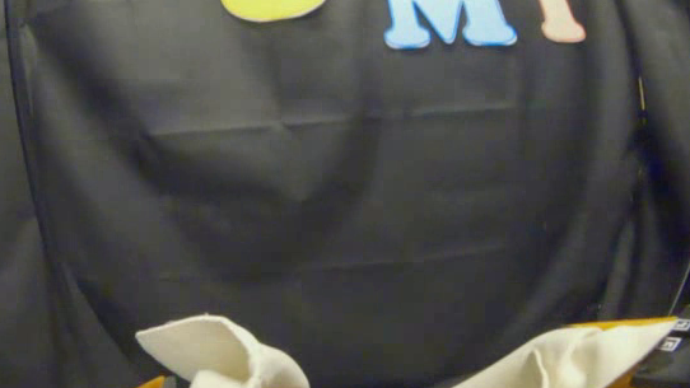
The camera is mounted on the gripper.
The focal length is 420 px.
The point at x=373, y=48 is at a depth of 88.4cm.
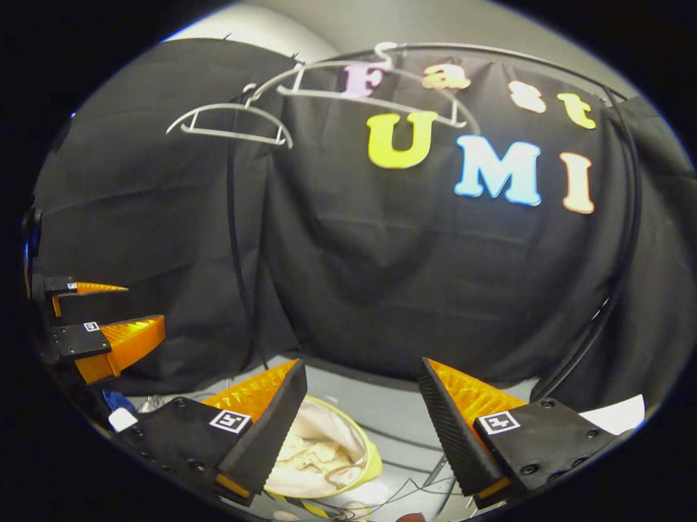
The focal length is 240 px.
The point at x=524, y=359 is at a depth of 76.7cm.
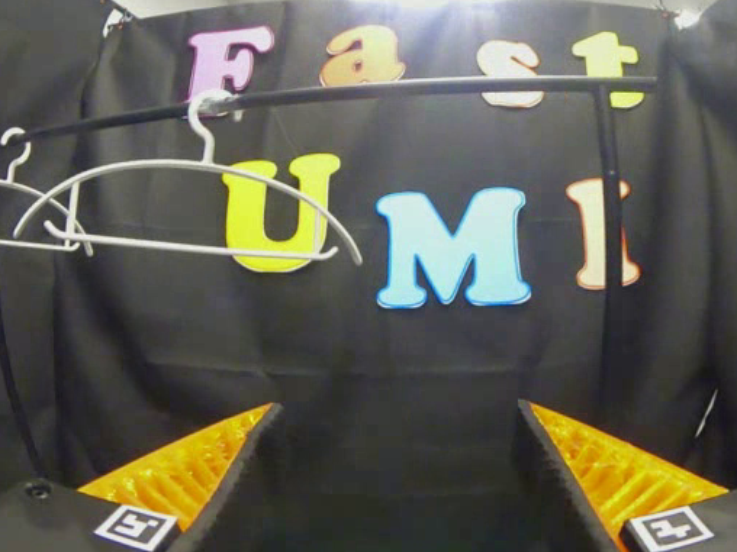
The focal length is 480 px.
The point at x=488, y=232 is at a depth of 101.7cm.
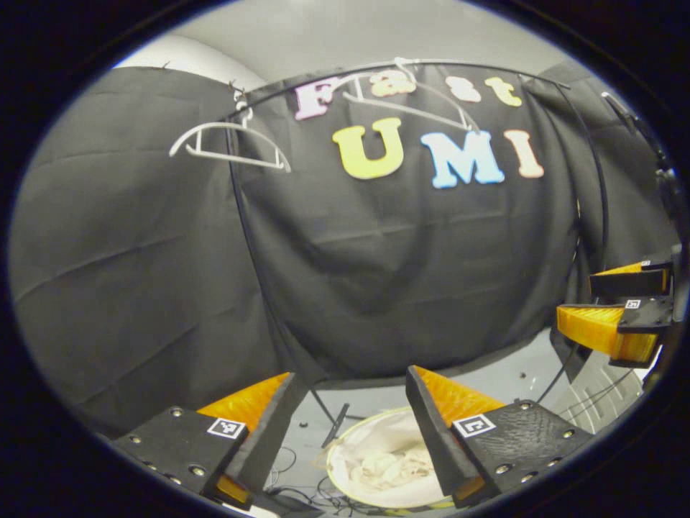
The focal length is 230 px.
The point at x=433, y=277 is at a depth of 96.7cm.
